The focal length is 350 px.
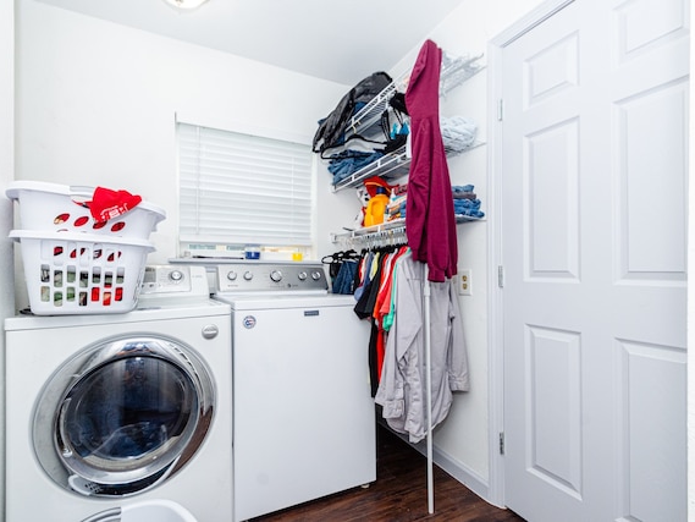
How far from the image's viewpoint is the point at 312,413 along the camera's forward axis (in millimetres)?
1611

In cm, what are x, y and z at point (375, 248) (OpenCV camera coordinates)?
(16, -7, 211)

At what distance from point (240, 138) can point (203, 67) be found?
459 millimetres

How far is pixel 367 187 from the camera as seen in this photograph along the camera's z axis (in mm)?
2263

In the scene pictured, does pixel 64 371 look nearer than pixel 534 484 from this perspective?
Yes

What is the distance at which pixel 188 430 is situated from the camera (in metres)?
1.37

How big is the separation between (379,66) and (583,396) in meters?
2.21

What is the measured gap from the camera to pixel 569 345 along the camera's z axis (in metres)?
1.39

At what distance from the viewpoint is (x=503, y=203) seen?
1644 millimetres

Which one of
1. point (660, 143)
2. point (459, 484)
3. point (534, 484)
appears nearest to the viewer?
point (660, 143)

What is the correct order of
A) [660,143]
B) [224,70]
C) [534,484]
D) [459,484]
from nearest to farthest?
1. [660,143]
2. [534,484]
3. [459,484]
4. [224,70]

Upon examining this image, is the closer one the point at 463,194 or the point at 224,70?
the point at 463,194

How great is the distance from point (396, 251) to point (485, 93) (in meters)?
0.87

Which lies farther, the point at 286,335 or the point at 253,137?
the point at 253,137

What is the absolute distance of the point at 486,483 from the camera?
168 cm

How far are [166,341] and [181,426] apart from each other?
0.35 metres

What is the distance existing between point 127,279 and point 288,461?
3.39 feet

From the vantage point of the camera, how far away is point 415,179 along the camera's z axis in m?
1.47

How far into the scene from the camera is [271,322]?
60.7 inches

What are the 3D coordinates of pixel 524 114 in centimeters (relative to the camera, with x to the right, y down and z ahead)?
(76, -63, 155)

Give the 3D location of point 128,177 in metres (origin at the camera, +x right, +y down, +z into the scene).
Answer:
(-1.26, -0.48, 1.98)

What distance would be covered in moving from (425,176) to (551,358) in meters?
0.90

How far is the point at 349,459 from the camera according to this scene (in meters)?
1.70
